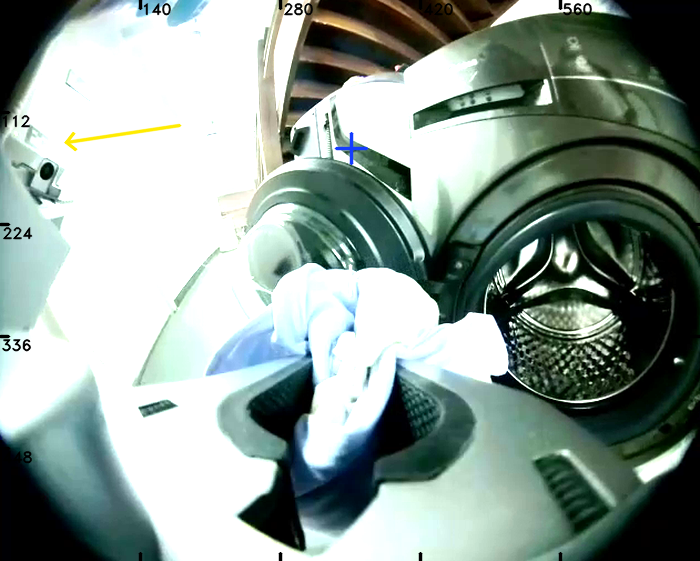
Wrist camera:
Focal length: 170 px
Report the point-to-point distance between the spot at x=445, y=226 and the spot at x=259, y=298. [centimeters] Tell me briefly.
About 33.3 cm.
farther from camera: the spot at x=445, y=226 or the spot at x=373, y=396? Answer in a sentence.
That's the spot at x=445, y=226.
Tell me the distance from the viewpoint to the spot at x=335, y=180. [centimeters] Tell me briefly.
21.8 cm from the camera.
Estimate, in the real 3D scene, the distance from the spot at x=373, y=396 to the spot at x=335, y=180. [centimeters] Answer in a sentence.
That's roughly 24.9 cm.
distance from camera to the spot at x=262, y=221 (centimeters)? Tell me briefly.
Roughly 27.7 cm.
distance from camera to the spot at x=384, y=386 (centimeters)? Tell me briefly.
About 7.7 cm.
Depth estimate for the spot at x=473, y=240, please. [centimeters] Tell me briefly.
Close to 18.6 cm.
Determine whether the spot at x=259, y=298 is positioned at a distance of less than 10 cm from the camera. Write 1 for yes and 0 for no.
0
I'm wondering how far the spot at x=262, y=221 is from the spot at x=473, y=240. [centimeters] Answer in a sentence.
That's roughly 33.6 cm.
